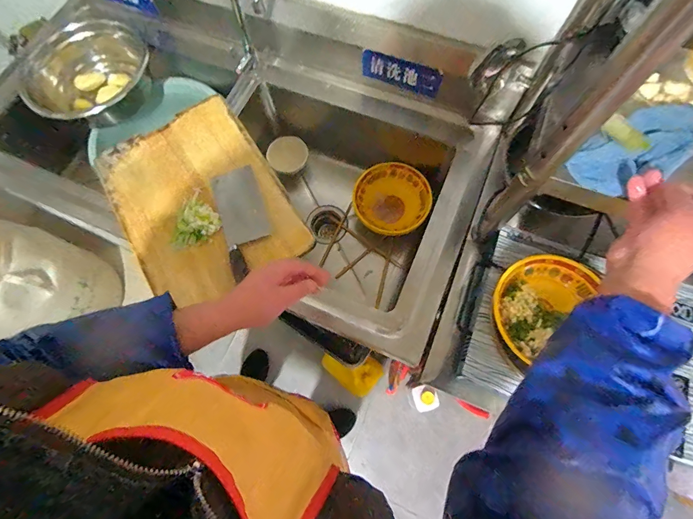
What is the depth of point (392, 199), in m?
0.885
